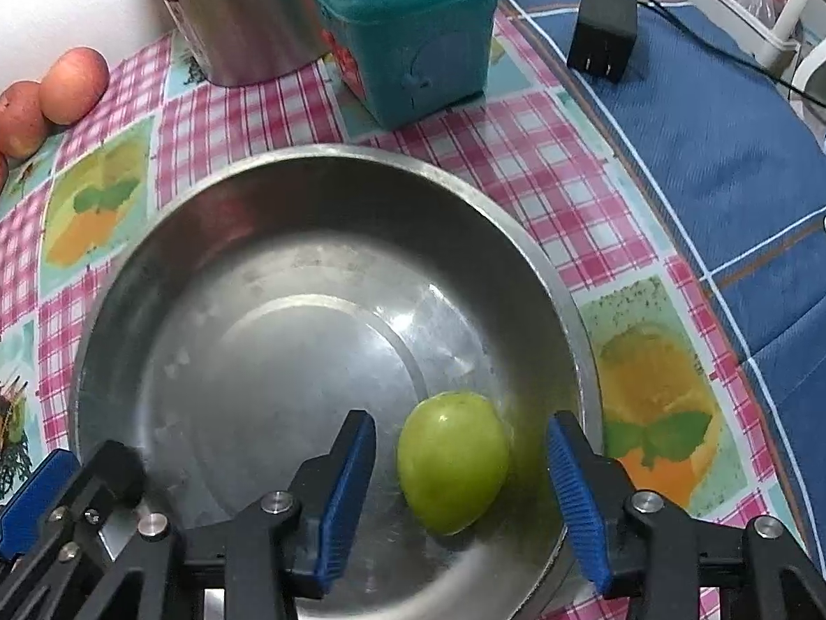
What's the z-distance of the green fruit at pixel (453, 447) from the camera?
13.4 cm
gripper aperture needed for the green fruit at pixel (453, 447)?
4.1 cm
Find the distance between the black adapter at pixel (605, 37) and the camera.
20.5 cm
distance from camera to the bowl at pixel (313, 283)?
19.1 cm
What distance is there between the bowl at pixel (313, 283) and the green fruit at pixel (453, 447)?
10.3 cm
